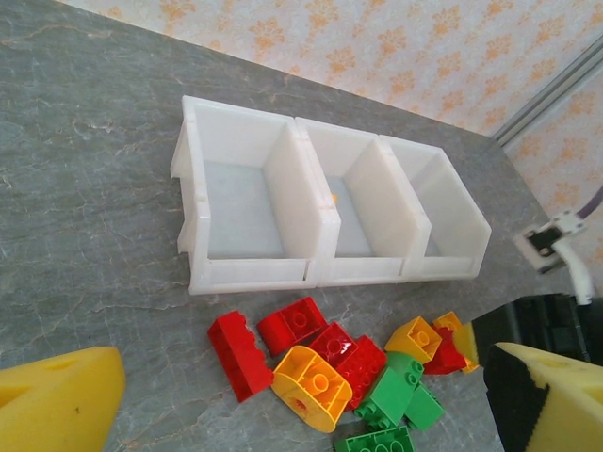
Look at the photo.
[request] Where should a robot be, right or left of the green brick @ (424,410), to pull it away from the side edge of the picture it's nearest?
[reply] Left.
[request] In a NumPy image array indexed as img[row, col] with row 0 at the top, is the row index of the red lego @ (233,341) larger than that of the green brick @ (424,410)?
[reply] No.
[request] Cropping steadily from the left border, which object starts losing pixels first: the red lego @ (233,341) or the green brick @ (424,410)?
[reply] The red lego.
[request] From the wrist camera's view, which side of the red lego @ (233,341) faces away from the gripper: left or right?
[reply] Left.
